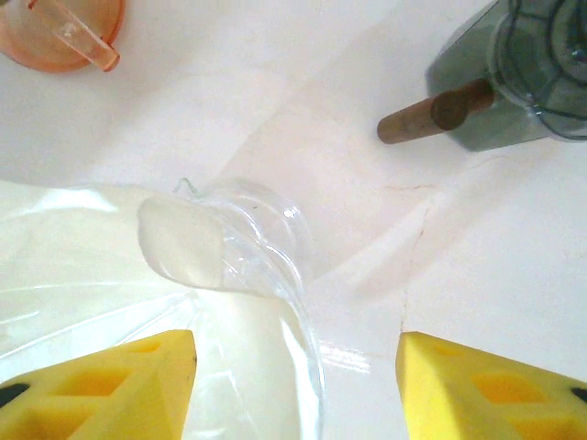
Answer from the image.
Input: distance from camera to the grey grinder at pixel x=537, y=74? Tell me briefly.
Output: It's roughly 16.5 cm from the lens.
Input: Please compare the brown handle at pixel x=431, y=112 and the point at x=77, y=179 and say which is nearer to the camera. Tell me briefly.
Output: It's the brown handle at pixel x=431, y=112.
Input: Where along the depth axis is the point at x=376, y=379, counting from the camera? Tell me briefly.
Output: I'd estimate 28.3 cm.
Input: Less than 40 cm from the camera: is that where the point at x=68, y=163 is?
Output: Yep
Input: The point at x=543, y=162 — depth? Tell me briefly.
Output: The camera is 26.6 cm from the point at x=543, y=162.
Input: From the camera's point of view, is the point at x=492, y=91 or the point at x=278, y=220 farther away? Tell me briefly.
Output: My answer is the point at x=278, y=220.
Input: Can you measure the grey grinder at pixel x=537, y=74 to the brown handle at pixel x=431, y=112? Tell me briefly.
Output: Somewhere around 4.9 cm.
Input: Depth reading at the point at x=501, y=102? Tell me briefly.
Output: Approximately 18.2 cm.
